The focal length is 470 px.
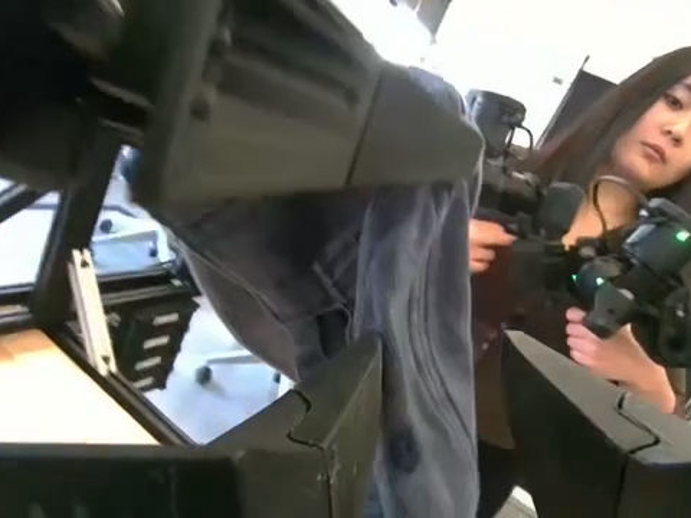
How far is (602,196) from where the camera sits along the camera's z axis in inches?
26.78

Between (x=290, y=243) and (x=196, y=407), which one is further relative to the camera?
(x=196, y=407)

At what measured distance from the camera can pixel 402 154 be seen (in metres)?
0.10

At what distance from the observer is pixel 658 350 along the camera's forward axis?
450mm

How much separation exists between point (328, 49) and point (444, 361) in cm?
7.6

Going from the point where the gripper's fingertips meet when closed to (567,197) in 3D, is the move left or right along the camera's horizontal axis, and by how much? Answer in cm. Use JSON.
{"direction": "right", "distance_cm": 26.3}

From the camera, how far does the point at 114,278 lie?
682mm

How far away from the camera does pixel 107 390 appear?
55.9 cm

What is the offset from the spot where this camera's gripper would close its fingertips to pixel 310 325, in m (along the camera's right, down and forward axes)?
(-0.031, -0.001, 0.030)

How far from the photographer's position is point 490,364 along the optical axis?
728 mm

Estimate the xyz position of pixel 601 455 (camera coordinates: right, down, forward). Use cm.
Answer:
(3.3, 2.6, 5.7)

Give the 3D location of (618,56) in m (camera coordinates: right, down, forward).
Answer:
(1.559, -1.159, 2.518)

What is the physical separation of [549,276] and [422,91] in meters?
0.53

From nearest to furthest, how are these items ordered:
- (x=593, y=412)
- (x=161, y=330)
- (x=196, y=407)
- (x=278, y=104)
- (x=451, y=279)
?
(x=593, y=412)
(x=278, y=104)
(x=451, y=279)
(x=161, y=330)
(x=196, y=407)

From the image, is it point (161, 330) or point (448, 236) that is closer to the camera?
point (448, 236)

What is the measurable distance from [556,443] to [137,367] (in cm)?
74.9

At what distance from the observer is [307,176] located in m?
0.09

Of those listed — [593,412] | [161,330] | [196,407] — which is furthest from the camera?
[196,407]

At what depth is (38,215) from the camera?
57.6 cm

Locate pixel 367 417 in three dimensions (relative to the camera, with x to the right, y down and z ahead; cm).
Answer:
(0.4, 3.0, 8.7)

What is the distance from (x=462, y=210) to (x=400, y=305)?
1.24 inches

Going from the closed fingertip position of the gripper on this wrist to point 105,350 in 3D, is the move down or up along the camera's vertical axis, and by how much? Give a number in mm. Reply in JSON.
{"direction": "down", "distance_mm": 87}

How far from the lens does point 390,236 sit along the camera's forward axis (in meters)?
0.12

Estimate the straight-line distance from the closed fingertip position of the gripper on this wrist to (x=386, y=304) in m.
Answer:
0.01

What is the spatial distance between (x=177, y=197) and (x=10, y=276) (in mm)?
644

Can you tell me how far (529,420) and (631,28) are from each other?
3.17 m

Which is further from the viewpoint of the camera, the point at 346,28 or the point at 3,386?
the point at 3,386
